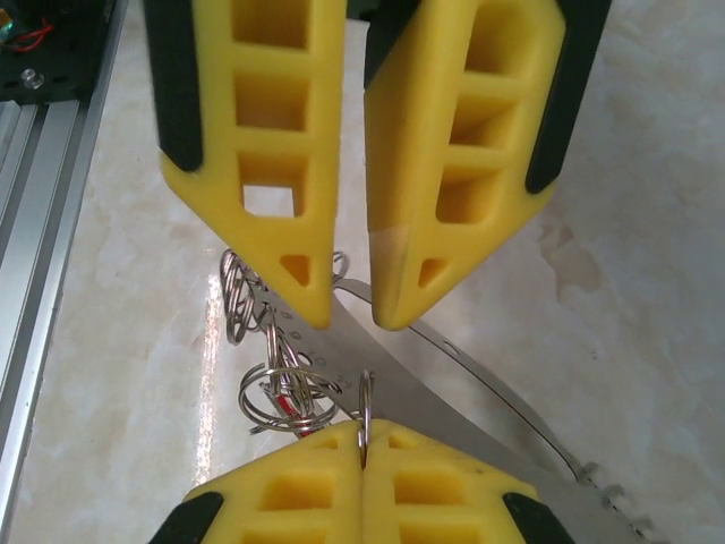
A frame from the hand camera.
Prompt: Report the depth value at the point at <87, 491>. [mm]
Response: 202

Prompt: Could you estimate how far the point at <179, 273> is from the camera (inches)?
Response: 9.7

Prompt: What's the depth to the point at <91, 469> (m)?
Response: 0.205

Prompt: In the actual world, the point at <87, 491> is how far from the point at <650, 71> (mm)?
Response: 396

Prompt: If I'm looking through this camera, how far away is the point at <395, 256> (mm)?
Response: 82

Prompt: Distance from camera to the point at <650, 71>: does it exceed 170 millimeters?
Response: yes

